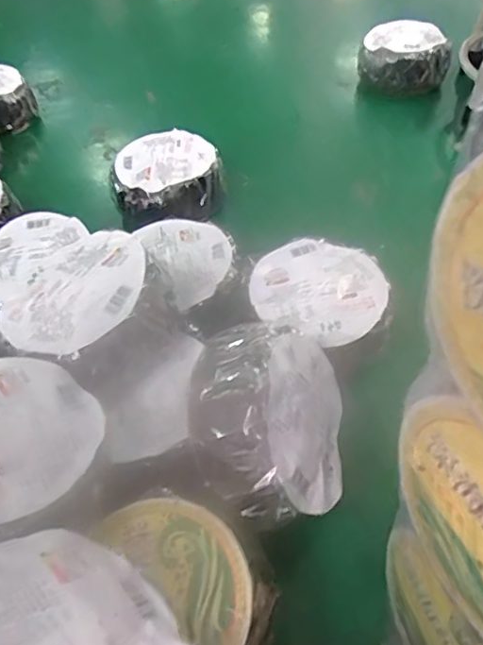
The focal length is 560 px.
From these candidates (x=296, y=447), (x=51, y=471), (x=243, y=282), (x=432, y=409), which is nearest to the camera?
(x=432, y=409)

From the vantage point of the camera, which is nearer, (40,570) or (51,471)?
(40,570)

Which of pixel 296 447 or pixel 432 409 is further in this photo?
pixel 296 447

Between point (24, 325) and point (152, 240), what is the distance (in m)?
0.238

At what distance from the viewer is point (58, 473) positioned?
1.455 ft

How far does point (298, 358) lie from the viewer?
52.9 cm

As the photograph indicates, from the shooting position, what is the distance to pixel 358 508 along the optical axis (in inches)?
25.29

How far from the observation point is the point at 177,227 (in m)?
0.753

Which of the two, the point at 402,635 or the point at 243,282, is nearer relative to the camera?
the point at 402,635

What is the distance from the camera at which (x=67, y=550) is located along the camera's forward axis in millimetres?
395

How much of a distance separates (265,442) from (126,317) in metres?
0.183

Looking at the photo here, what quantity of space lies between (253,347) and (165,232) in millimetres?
303

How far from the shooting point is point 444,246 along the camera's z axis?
22.0 cm

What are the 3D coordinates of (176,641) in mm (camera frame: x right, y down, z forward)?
(-41, 202, 371)

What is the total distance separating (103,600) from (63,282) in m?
0.312

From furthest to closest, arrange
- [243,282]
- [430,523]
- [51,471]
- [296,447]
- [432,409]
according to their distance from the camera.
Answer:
[243,282]
[296,447]
[51,471]
[430,523]
[432,409]

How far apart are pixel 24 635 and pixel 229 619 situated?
0.540 feet

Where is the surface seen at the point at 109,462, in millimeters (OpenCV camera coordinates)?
(-122, 129, 528)

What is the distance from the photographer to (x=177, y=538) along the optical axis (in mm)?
481

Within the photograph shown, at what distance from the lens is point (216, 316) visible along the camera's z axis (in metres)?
0.648

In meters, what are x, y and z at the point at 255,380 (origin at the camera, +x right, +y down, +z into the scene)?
(0.012, 0.048, 0.477)

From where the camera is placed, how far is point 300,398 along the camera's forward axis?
503mm

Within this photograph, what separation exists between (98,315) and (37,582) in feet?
0.803
